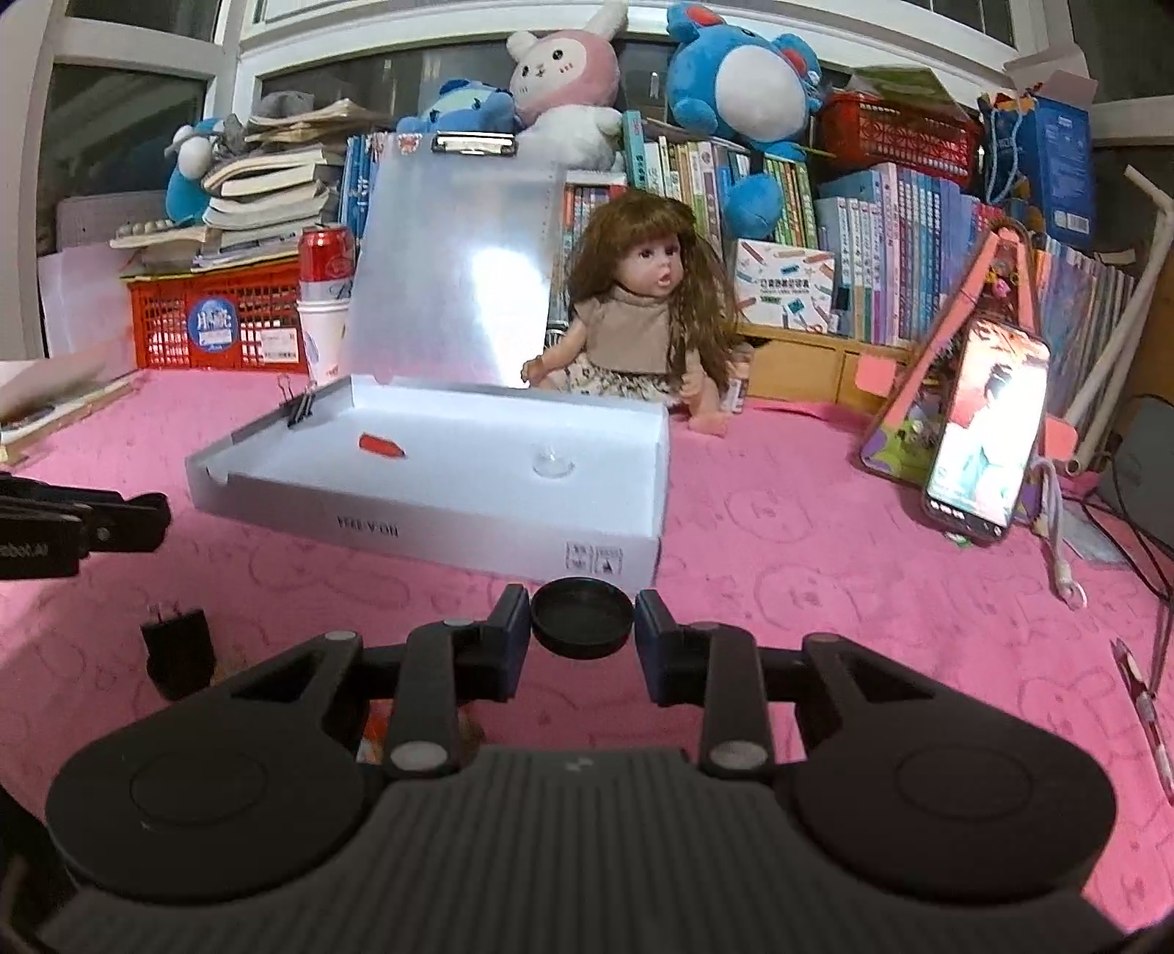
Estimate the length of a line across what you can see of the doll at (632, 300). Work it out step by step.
Real span ≈ 17.6 cm
Endpoints: (567, 282), (732, 328)
Span in the image = √((732 - 567)² + (328 - 282)²) = 171 px
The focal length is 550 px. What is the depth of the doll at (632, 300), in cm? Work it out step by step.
Depth = focal length · real span / span in the image = 550 · 17.6 / 171 = 56.6 cm
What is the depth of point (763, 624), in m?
0.255
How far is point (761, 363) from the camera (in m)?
0.598
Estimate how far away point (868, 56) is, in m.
0.568
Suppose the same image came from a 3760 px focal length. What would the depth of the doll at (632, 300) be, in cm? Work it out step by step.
Depth = focal length · real span / span in the image = 3760 · 17.6 / 171 = 387.0 cm
